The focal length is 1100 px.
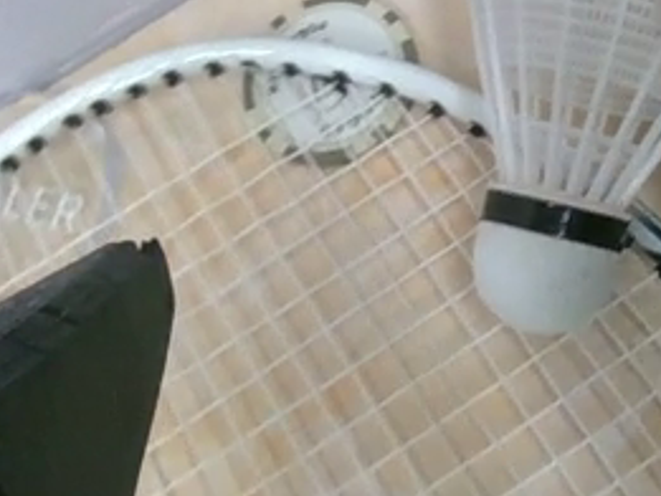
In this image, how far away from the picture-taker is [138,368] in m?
0.144

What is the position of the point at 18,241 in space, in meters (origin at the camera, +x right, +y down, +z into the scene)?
(-0.068, -0.002, 0.256)

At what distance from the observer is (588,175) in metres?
0.186

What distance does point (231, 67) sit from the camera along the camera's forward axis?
24.3 centimetres

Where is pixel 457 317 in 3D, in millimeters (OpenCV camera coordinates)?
(25, 13, 219)

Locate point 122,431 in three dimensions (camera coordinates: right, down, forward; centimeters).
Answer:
(-2.4, 2.1, 13.9)

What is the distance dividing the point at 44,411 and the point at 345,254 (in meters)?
0.120

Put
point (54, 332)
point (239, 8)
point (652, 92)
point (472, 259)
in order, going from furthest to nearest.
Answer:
point (239, 8)
point (472, 259)
point (652, 92)
point (54, 332)

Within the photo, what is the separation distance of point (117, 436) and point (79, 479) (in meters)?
0.012

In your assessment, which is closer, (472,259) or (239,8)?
(472,259)

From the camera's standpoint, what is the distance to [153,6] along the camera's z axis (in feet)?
0.844

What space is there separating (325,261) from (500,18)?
6.9cm

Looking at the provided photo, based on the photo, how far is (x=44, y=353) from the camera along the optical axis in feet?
0.375

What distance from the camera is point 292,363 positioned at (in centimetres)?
22.9

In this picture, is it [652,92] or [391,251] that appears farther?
[391,251]

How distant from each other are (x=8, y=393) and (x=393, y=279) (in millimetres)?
126

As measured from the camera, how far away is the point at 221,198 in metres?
0.243

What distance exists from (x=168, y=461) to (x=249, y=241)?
4.7 centimetres

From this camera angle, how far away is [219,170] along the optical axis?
24.5 cm

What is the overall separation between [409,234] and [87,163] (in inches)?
3.03

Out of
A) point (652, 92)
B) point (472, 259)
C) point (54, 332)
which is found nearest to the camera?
point (54, 332)

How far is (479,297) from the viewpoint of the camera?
21.8cm
